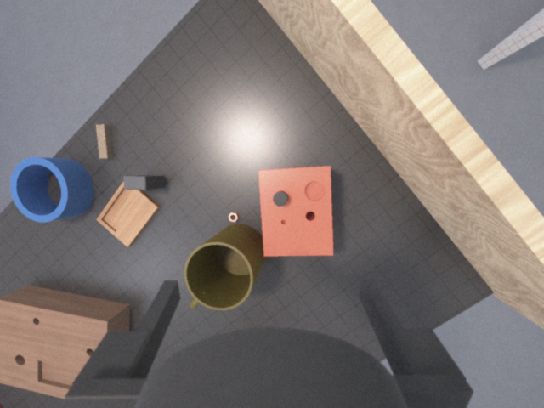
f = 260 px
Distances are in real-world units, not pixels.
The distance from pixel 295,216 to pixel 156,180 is 218 mm.
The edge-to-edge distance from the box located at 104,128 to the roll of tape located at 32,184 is 39 mm.
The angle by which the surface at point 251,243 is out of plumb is 0°.
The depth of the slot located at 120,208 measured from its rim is 5 mm.
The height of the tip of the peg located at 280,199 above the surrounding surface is 13 mm.
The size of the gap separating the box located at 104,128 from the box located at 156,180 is 59 mm.
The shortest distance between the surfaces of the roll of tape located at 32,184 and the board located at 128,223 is 27 mm.
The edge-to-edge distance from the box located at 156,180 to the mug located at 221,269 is 112 mm.
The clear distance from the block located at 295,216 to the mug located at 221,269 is 11 mm.
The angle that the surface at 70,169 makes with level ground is 90°.
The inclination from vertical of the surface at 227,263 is 89°.
